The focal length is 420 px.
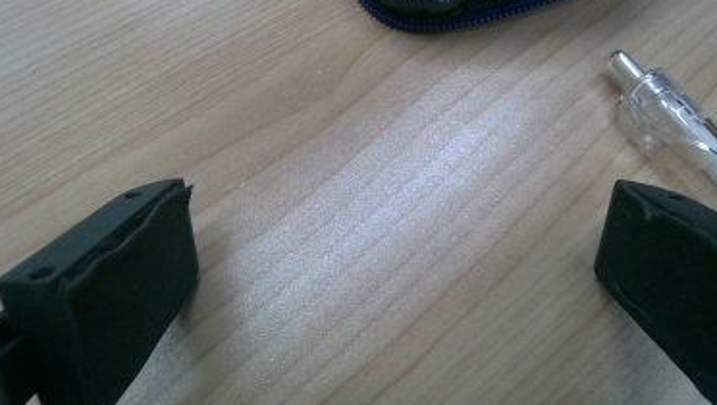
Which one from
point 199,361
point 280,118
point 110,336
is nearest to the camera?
point 110,336

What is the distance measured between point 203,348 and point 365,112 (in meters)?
0.070

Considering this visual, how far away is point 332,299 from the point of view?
9.5 centimetres

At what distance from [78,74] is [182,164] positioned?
0.148 ft

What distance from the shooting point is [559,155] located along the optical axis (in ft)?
0.355

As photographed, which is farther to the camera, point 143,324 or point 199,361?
point 199,361

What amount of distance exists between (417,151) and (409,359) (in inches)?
2.02

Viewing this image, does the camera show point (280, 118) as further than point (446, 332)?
Yes

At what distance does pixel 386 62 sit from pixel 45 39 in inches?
3.99

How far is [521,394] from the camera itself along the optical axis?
0.284 ft

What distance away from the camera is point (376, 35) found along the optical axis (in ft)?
0.409

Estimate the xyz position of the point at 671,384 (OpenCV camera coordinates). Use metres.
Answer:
(0.067, 0.039, 0.086)

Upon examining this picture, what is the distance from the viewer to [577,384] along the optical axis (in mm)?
87

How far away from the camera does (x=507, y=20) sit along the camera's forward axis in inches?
4.98

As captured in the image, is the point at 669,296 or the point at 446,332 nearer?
the point at 669,296

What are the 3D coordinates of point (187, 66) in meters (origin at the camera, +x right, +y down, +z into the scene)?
(-0.049, -0.039, 0.121)

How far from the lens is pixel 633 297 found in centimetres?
7.8

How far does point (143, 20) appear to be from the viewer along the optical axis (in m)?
0.128

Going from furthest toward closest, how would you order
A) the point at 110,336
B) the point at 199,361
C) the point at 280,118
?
the point at 280,118 → the point at 199,361 → the point at 110,336

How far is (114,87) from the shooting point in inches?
4.68

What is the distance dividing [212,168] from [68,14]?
7.4 centimetres

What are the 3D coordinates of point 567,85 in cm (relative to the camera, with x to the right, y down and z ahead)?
(6.0, -3.3, 11.7)

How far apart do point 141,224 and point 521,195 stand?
0.276 feet
